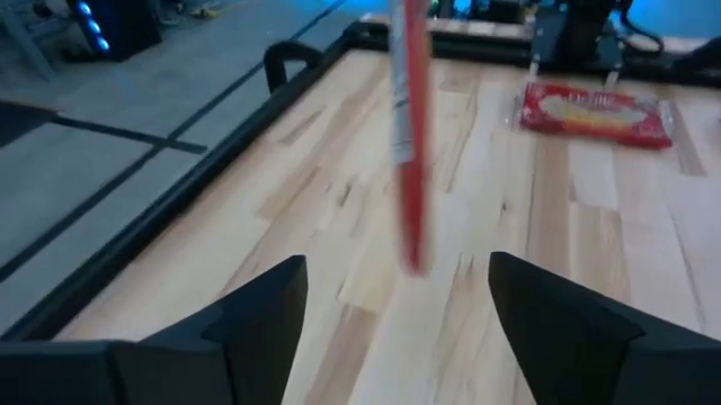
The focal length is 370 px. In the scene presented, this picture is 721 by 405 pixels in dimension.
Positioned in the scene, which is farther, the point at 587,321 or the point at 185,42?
the point at 185,42

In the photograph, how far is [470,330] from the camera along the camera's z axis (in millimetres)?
270

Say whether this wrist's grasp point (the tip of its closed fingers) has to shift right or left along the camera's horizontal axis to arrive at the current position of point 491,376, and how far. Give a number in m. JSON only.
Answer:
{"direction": "right", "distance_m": 0.076}

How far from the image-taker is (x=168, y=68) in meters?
2.59

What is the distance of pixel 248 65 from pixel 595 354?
9.277ft

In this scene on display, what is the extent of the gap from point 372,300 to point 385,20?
0.60 meters

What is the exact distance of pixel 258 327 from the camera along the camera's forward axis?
70 mm

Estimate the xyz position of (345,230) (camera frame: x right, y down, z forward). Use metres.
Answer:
(-0.018, 0.023, 0.347)

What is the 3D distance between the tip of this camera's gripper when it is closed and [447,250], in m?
0.23

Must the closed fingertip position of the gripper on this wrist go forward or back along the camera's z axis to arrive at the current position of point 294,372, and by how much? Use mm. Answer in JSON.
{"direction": "forward", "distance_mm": 142}

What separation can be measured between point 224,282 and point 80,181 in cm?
187.6

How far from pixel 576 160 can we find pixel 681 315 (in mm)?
191

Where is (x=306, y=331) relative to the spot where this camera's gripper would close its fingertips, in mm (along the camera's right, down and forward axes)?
(-53, 76, 164)

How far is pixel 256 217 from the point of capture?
1.190 ft

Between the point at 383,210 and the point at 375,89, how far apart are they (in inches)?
9.89

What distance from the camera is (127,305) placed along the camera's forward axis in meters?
0.29

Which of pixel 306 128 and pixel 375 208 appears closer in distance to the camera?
pixel 375 208

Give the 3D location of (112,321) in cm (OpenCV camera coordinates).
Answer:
(-19.8, 9.1, 28.4)

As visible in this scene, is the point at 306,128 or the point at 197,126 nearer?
the point at 306,128

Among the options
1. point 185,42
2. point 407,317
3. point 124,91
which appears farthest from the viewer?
point 185,42

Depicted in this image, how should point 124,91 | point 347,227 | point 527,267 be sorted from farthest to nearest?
point 124,91, point 347,227, point 527,267

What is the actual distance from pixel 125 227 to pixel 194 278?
89 millimetres

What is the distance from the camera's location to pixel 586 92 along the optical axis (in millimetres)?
487

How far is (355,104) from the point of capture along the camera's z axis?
0.51m

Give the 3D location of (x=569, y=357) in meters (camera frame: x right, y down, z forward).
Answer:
(0.040, 0.030, 0.071)

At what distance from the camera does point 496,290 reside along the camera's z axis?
0.10 m

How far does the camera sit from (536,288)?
8.1cm
